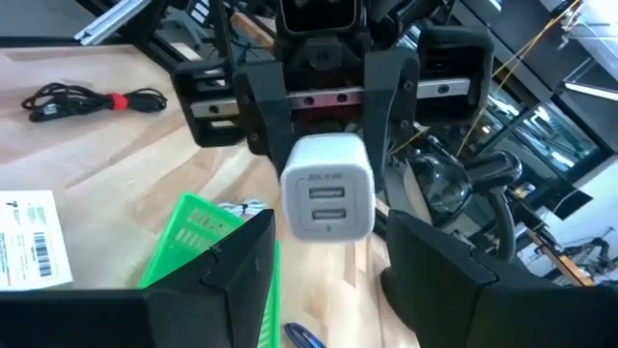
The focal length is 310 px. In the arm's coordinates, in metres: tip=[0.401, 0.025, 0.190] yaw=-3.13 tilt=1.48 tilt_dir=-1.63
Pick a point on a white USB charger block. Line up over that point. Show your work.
White USB charger block: pixel (326, 177)
Going straight down, the gripper lands at: (337, 225)
Gap right in the image ≈ -0.014 m
Gap up in the image ≈ 0.002 m
Image right, in the arm's axes = (cos(yaw), sin(yaw)) = (cos(-3.13), sin(-3.13)) = (-1.000, -0.012)
Image up, in the arm's axes = (-sin(yaw), cos(yaw)) = (0.012, -1.000)
Move = gap right × image right + gap up × image up = -0.014 × (-1.000, -0.012) + 0.002 × (0.012, -1.000) = (0.014, -0.002) m
Target = tip + move = (0.401, 0.025) + (0.014, -0.002) = (0.415, 0.023) m
Length of the move = √(0.014² + (-0.002)²) = 0.014 m
Lined up to begin with (within 0.02 m)? 0.014 < 0.02, so yes
